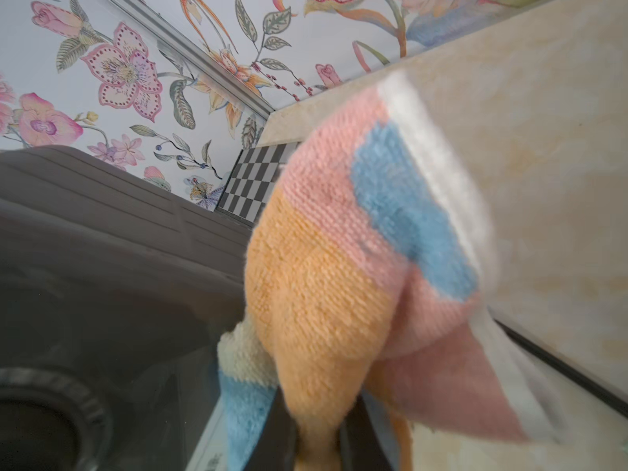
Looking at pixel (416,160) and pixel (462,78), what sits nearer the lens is pixel (416,160).
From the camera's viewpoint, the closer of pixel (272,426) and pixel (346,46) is pixel (272,426).
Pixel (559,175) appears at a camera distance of 7.4 inches.
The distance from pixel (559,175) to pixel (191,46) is 27.7 inches.
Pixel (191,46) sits 23.0 inches from the camera.
